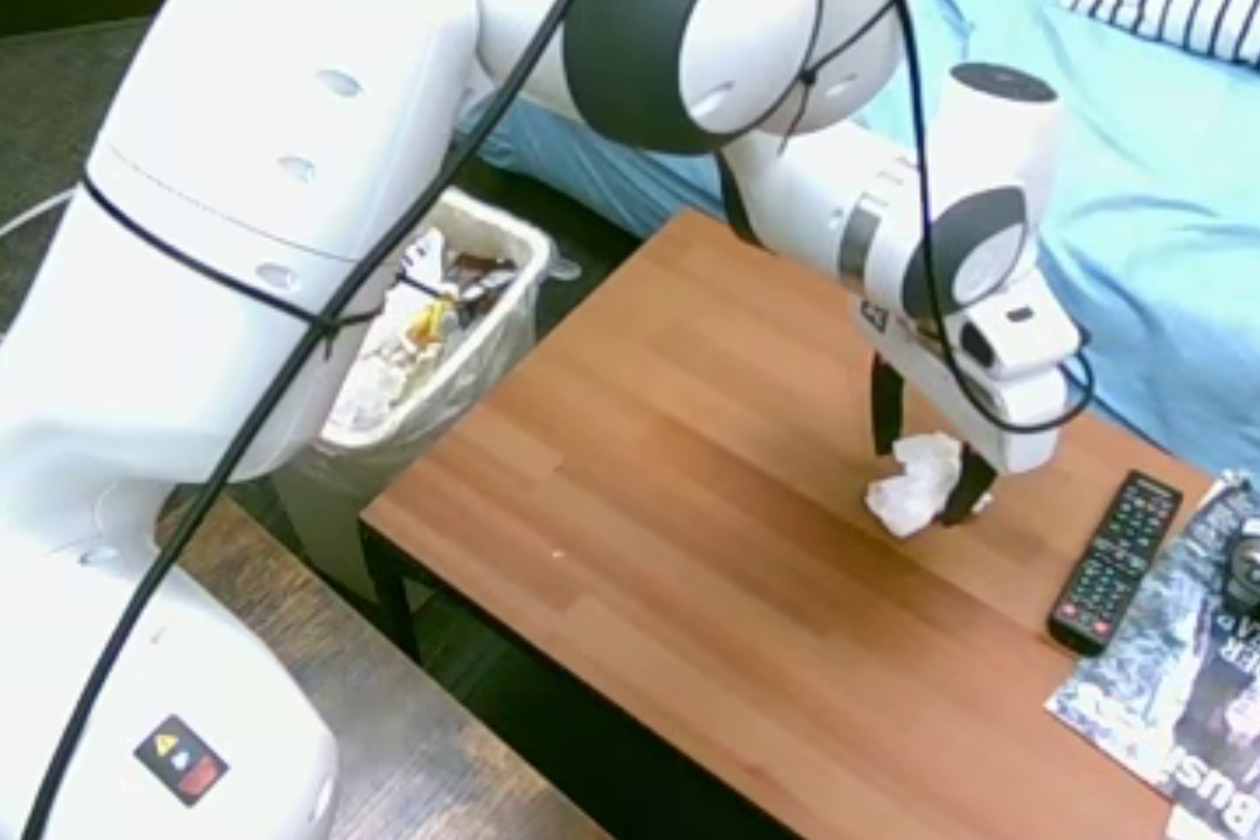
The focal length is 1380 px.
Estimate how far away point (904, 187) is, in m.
0.810
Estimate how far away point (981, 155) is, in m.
0.819
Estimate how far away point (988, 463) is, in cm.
96.7
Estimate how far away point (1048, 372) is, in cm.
89.7
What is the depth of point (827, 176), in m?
0.836
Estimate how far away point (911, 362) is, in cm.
99.7
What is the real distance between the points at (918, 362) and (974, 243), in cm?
20.7
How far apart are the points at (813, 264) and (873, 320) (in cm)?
19.8
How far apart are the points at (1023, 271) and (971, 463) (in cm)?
15.0
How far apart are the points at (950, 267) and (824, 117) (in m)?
0.194
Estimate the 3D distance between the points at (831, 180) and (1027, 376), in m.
0.194
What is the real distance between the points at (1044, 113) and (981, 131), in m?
0.045
